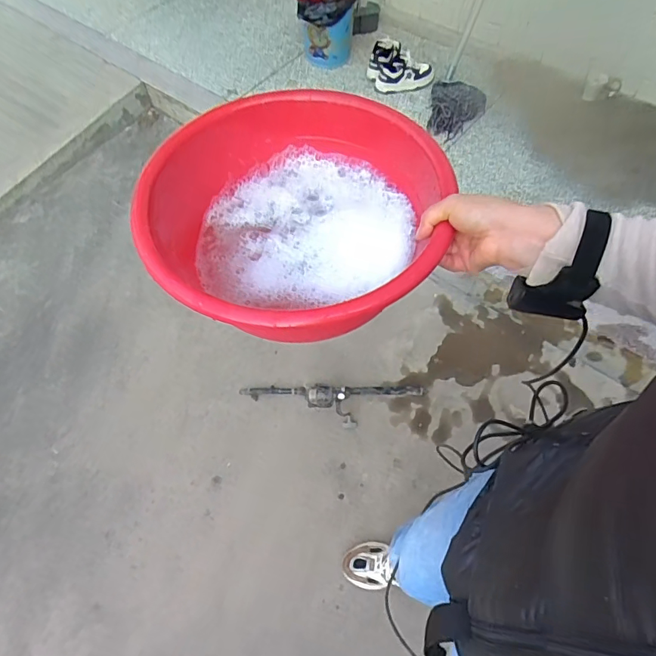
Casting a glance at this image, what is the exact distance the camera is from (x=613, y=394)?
1335mm

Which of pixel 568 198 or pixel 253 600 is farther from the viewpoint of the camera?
pixel 568 198

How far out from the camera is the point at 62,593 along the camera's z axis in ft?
3.75

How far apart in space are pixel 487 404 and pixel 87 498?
1.15 meters

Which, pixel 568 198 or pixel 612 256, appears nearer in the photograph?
pixel 612 256

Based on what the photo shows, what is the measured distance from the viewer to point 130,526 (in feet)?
3.97

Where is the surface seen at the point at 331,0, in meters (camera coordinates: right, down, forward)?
(0.014, -1.176, 1.645)

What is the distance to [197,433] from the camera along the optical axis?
1.33m

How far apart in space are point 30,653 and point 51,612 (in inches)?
3.48

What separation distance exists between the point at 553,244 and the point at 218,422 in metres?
1.13

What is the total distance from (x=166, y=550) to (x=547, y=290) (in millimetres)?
1146

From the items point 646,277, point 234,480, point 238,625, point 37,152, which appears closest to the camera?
point 646,277

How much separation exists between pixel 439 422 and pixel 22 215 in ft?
5.42

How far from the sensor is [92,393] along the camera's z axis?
1392 millimetres

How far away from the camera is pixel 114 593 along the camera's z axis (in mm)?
1132

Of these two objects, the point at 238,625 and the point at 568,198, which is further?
the point at 568,198

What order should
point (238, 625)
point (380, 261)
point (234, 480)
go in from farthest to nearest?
point (234, 480) → point (238, 625) → point (380, 261)

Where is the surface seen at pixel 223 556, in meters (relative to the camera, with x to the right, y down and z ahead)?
(-0.270, 0.588, 1.180)

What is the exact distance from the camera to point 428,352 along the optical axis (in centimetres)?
142.9

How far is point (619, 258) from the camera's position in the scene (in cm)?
39.2

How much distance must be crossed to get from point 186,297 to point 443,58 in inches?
73.19

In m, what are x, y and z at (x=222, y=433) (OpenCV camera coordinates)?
(-0.304, 0.304, 1.322)

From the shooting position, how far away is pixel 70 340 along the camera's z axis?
148.3 centimetres
